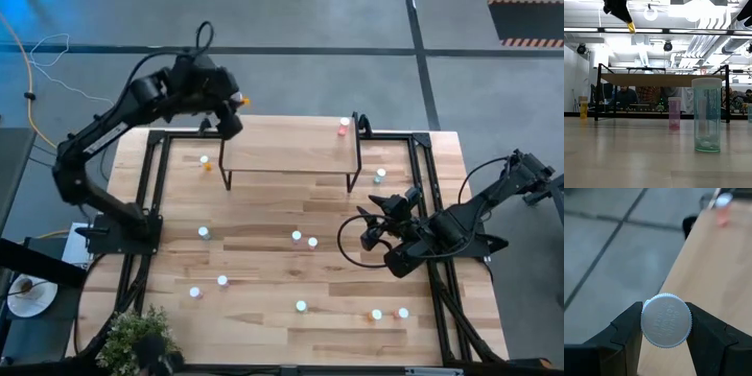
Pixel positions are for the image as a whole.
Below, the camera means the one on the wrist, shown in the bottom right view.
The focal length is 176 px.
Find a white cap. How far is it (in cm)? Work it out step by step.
Pixel: (666, 320)
Edges: (666, 293), (666, 348)
Span in the image = 348 - 293 = 55 px
Real span ≈ 2.8 cm
Distance = focal length * real span / span in the image = 176 * 2.8 / 55 = 9.0 cm
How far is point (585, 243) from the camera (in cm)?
217.4
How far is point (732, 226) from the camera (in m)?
0.555
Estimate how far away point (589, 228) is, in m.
2.306
